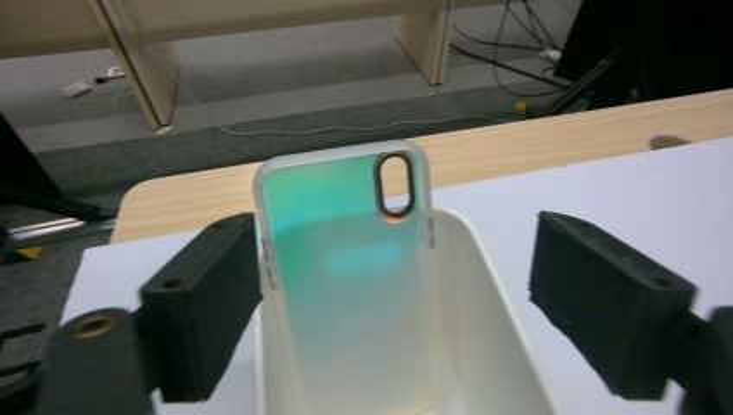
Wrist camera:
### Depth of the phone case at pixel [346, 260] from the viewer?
175 millimetres.

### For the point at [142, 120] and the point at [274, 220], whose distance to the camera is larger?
The point at [142, 120].

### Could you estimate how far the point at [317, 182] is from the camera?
159 millimetres.

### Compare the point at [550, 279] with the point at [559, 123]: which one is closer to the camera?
The point at [550, 279].

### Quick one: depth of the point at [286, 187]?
156 millimetres.

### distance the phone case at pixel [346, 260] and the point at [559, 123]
356 millimetres.

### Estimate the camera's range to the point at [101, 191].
1297 millimetres.

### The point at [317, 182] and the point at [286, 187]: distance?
13 millimetres.

